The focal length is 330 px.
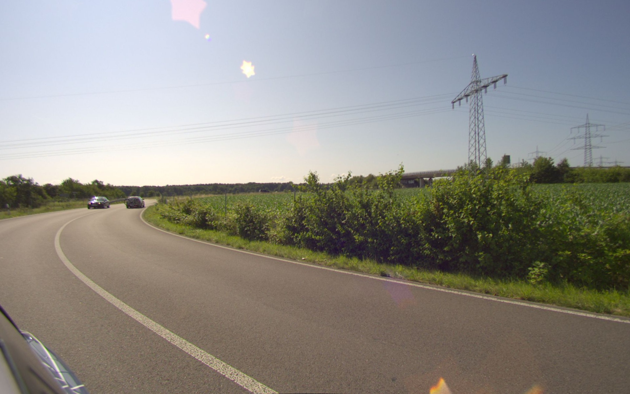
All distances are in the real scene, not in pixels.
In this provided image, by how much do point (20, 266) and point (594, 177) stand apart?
338 feet

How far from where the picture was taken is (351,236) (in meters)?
9.08

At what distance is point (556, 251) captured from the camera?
243 inches

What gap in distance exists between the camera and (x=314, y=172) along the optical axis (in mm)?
10360

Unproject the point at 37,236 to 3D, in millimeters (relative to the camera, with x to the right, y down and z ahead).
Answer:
(-11453, 1648, 13777)

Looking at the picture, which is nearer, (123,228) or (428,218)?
(428,218)

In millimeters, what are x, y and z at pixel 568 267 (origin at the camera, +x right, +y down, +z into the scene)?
(4809, 1298, 6101)

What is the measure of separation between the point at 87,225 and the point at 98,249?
10942 millimetres

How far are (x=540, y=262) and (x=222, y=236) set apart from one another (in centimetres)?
1114

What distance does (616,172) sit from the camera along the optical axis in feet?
246

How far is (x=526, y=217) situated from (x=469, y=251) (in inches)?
51.9

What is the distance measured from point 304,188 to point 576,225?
666 cm

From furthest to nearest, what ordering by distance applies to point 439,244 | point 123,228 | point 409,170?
point 123,228 > point 409,170 > point 439,244

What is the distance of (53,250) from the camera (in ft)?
33.2

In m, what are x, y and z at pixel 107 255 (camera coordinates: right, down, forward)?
(-5.74, 1.63, 9.26)

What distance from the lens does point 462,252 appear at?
24.0 feet

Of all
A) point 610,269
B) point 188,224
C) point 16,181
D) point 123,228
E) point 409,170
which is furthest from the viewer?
point 16,181

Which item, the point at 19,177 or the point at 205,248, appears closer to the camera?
the point at 205,248

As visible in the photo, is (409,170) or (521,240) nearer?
(521,240)

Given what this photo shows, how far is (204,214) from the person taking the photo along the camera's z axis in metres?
16.4

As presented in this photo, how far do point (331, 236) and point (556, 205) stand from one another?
522cm

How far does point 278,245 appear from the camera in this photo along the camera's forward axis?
11261 mm

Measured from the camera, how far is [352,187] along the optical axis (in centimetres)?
898
